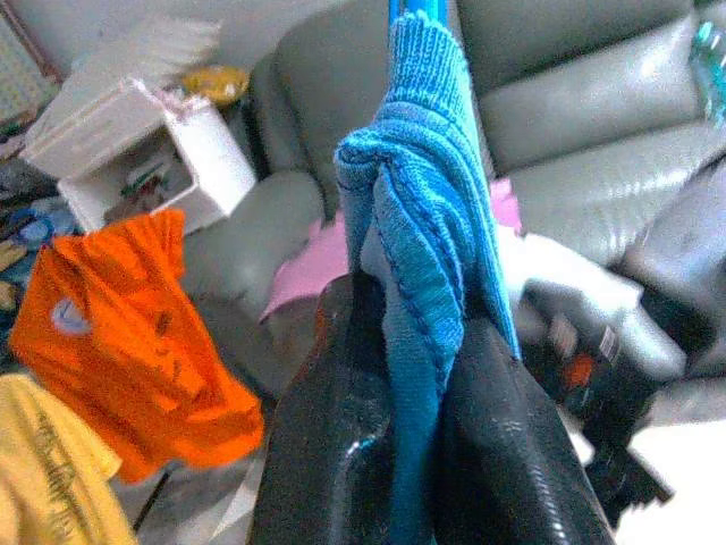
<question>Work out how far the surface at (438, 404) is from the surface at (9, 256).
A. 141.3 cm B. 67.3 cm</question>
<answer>A</answer>
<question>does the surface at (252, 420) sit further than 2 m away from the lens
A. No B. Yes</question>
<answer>A</answer>
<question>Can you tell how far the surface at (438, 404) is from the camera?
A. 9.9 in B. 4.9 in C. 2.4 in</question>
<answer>C</answer>
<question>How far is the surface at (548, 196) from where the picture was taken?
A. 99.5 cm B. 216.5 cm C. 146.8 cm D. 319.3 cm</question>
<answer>A</answer>
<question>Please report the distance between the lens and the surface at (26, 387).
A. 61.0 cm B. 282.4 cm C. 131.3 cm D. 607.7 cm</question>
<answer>A</answer>
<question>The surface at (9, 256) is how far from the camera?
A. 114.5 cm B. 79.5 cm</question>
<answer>A</answer>
